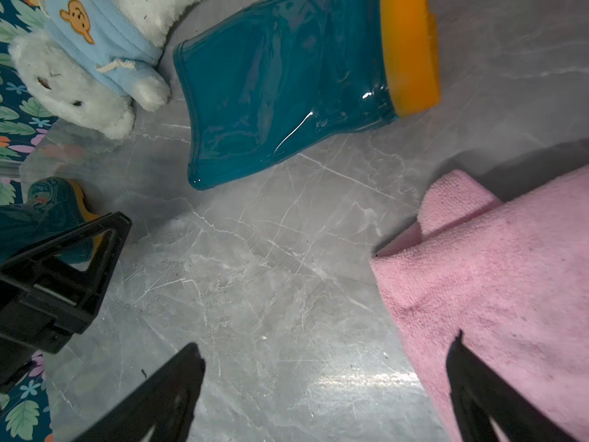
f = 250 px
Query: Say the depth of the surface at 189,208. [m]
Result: 0.348 m
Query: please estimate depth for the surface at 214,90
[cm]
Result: 27.0 cm
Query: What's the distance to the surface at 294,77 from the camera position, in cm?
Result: 21.0 cm
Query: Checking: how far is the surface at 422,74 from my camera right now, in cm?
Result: 14.8 cm
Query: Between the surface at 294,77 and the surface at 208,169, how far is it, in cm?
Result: 13.5 cm
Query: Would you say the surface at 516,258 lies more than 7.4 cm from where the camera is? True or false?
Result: True
